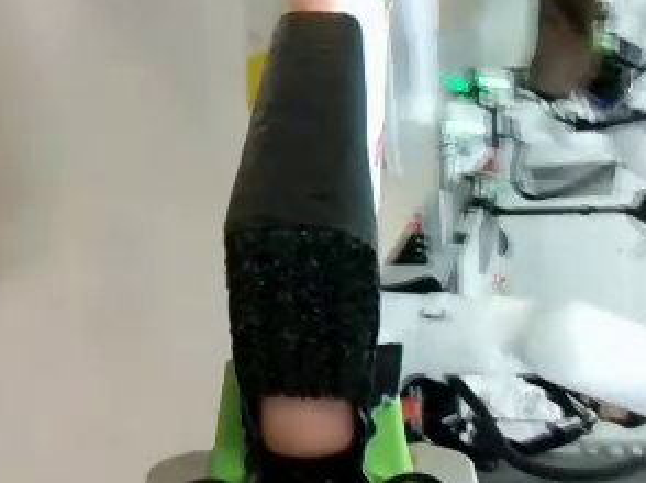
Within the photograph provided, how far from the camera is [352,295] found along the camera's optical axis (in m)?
0.10

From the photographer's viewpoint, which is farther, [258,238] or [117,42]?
[117,42]

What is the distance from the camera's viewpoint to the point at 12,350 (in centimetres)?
30.6

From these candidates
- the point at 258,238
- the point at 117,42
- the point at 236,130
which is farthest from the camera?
the point at 236,130

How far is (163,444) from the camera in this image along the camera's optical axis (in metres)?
0.43

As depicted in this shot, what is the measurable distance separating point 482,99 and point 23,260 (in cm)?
214.0

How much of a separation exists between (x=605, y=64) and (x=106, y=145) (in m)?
0.79

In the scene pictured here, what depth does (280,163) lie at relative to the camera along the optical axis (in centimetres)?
10.9

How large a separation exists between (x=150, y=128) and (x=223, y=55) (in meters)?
0.10

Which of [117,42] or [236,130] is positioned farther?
[236,130]

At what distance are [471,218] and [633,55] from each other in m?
1.63

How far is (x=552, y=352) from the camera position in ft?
3.29

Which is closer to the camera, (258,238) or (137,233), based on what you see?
(258,238)

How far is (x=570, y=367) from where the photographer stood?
3.243 ft

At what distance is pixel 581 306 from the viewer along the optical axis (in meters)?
1.03

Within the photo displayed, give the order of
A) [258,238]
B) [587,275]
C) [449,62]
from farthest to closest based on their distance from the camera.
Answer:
[587,275], [449,62], [258,238]

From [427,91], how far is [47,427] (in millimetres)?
791

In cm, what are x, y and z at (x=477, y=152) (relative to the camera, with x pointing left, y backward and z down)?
(-44.7, -225.8, -24.8)

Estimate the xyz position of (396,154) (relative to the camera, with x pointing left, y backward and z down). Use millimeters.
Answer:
(-84, -898, -97)

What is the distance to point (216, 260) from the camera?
0.48 m

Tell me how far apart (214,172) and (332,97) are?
354 millimetres

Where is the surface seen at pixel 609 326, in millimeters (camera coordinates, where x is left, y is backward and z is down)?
(-374, -997, 116)

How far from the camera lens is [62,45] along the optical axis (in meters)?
0.32
